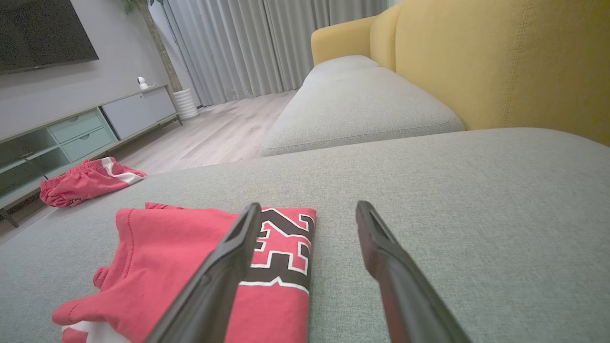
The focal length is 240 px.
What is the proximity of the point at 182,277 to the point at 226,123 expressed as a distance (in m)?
2.598

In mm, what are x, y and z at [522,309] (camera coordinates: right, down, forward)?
(149, 82, 154)

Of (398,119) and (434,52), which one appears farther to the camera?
(434,52)

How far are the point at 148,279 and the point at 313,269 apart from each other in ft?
0.489

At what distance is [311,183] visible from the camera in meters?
0.327

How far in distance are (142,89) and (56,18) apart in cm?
86.5

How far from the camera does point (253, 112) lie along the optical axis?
274.1 cm

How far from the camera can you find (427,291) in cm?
6.4

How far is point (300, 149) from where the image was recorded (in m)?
0.624

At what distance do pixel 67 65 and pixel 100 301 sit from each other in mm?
2952

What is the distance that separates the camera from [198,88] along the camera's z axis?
12.554ft

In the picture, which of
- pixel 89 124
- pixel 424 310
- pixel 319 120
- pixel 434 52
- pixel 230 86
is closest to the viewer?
pixel 424 310

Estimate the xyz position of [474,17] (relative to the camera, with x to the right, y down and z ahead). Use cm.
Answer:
(39.3, -40.2, 52.2)

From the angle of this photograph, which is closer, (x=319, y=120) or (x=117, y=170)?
(x=117, y=170)

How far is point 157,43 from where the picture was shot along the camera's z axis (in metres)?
2.838

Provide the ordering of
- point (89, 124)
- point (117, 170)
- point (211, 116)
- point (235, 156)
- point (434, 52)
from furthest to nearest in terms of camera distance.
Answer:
1. point (211, 116)
2. point (89, 124)
3. point (235, 156)
4. point (434, 52)
5. point (117, 170)

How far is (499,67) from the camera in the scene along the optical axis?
467mm

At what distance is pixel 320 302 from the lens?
0.187 m

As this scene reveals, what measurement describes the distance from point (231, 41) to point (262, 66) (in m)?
0.554

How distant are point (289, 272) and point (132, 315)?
0.124 meters

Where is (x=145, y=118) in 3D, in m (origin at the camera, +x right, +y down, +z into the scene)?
(-1.652, -0.740, 2.380)

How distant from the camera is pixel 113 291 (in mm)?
189

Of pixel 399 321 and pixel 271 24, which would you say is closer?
pixel 399 321
